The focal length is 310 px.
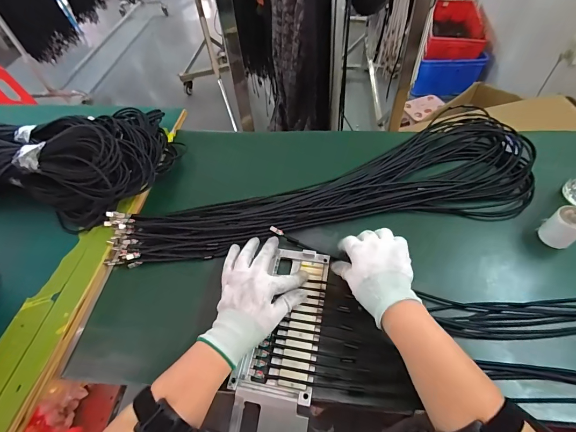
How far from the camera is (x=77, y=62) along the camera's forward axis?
2.193 meters

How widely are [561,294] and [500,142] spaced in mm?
287

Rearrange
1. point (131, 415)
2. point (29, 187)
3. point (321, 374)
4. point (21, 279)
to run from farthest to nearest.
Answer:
point (21, 279) → point (29, 187) → point (321, 374) → point (131, 415)

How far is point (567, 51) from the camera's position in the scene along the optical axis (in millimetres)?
1215

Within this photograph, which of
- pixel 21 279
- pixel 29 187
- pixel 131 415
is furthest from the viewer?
pixel 21 279

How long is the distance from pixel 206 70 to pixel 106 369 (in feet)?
6.736

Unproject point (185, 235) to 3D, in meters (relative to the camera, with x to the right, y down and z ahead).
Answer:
(-0.165, 0.032, 0.499)

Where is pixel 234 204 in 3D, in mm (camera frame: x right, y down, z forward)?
(-99, -21, 567)

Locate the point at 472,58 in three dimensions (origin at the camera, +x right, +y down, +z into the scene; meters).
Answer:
(1.031, -0.881, 1.726)

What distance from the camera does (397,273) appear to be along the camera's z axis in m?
0.380

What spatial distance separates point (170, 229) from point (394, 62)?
0.901m

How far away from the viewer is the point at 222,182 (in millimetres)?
700

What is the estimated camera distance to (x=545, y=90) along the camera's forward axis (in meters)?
1.309

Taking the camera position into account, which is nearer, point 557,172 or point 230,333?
point 230,333

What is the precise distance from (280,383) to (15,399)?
31.9 cm

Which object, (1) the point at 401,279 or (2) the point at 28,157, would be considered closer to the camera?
(1) the point at 401,279

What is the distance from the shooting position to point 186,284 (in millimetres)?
470

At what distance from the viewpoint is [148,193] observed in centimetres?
58.3

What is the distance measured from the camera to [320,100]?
0.938 metres

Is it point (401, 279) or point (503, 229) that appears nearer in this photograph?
point (401, 279)

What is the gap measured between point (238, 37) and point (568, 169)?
60.46 inches

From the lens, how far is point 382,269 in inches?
14.85

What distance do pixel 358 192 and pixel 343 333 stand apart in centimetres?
23.8
